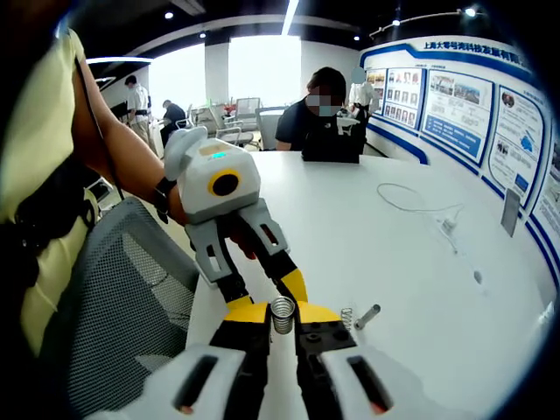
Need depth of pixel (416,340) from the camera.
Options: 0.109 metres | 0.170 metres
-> 0.170 metres
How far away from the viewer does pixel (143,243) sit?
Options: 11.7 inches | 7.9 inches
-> 7.9 inches
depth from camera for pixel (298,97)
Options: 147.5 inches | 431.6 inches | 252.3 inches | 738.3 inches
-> 147.5 inches
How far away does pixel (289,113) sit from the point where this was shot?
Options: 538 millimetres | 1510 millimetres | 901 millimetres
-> 901 millimetres
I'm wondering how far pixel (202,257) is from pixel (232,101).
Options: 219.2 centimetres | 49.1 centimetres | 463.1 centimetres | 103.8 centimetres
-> 463.1 centimetres
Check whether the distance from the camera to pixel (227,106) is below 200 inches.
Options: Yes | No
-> Yes
